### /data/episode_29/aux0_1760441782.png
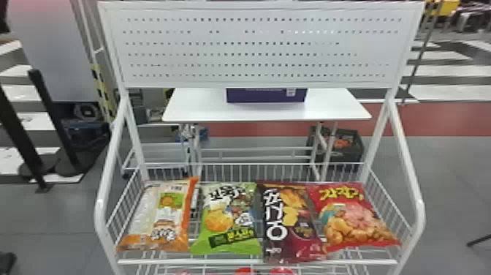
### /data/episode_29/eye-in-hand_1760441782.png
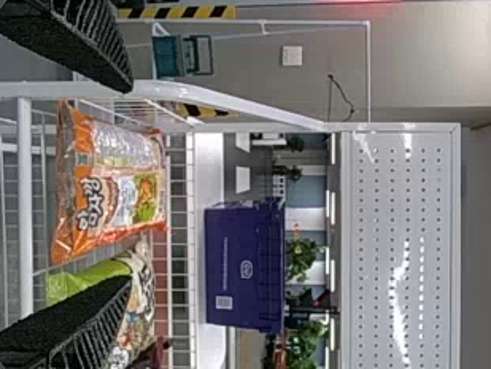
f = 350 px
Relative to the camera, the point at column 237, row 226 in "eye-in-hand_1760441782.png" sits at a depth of 1.4m.
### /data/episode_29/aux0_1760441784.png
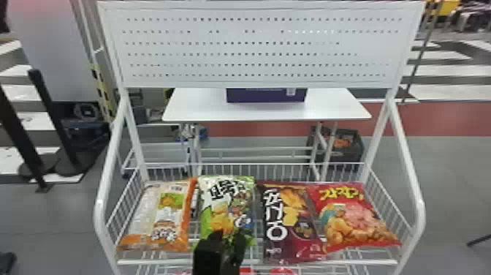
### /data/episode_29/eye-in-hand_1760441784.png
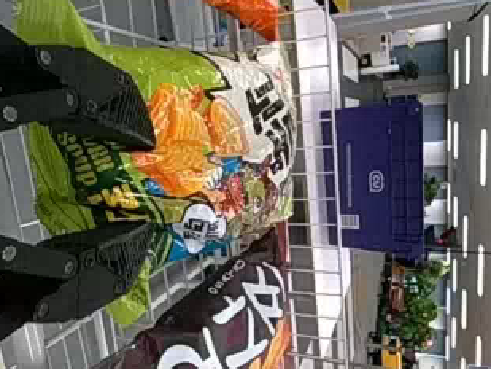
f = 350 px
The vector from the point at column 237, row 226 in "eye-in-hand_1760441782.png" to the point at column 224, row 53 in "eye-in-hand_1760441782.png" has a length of 1.3m.
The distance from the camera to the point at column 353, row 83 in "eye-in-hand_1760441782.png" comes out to 2.2m.
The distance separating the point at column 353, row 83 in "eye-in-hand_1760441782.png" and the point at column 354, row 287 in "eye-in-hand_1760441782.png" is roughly 1.9m.
